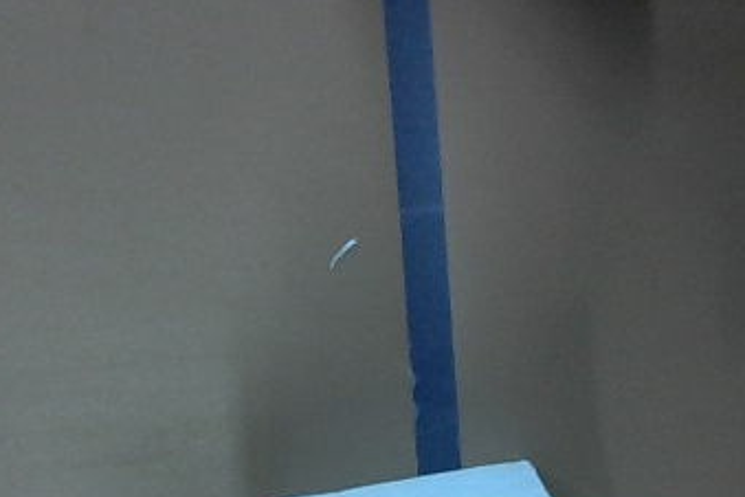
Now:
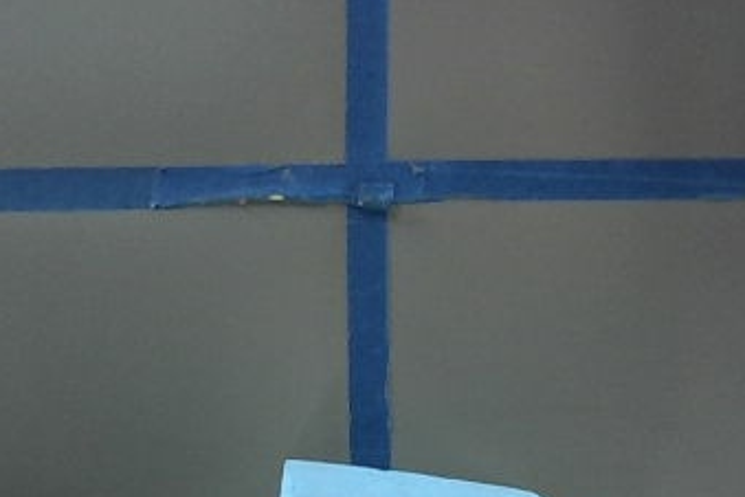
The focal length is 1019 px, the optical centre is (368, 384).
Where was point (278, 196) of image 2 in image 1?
out of view
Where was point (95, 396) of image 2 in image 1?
out of view
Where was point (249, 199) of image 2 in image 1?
out of view
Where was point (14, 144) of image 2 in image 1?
out of view
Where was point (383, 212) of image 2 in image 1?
out of view
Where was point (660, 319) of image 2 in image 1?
out of view
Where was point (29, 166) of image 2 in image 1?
out of view
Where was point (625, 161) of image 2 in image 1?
out of view
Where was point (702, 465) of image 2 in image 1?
out of view
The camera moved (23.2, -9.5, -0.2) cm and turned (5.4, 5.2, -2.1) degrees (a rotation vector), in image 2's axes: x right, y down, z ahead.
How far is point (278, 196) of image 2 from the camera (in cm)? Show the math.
Same point in image 1: out of view, so can't triangulate
Estimated depth: about 24.2 cm
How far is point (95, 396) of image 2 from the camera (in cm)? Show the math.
Same point in image 1: out of view, so can't triangulate
Estimated depth: about 24.0 cm
